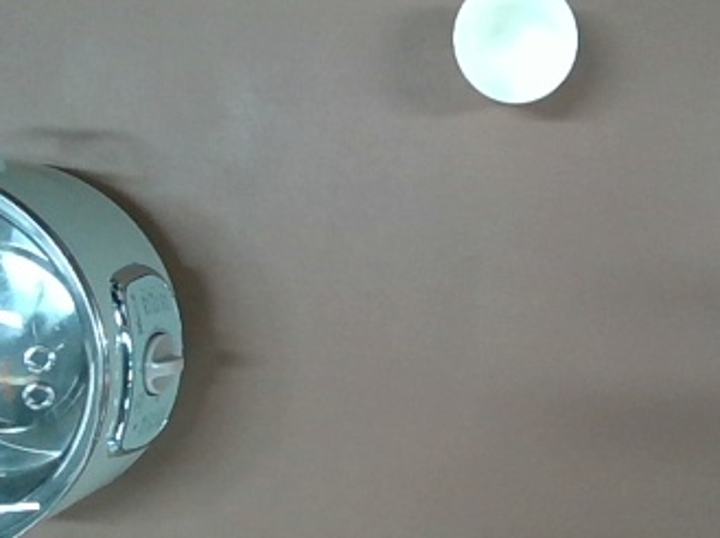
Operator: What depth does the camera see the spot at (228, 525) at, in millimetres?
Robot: 658 millimetres
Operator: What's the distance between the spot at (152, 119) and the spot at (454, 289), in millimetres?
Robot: 251 millimetres
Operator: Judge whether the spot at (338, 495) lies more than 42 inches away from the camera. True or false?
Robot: false
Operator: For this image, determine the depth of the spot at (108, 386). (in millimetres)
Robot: 525 millimetres
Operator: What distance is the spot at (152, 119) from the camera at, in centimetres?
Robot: 64.4 centimetres
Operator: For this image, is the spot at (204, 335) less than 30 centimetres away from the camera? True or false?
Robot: false
